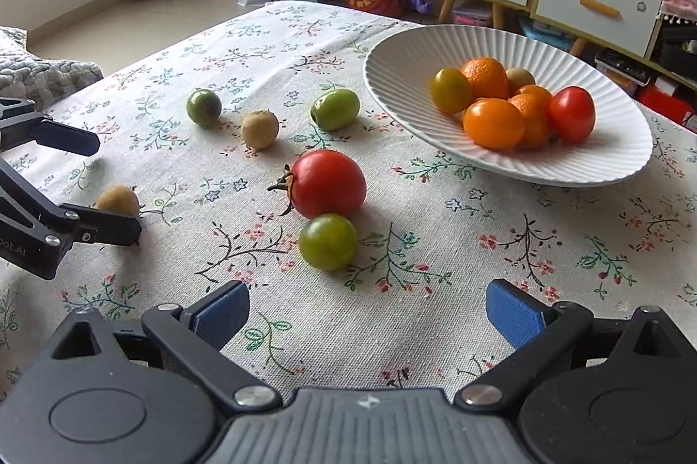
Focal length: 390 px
Which way should the gripper drift, right or left, to steer clear of the white ribbed bowl near [618, 158]? -> left
For a narrow frame that holds only half the photo, right or left, which half should go in so the part of the white ribbed bowl near [618, 158] is included? -> right
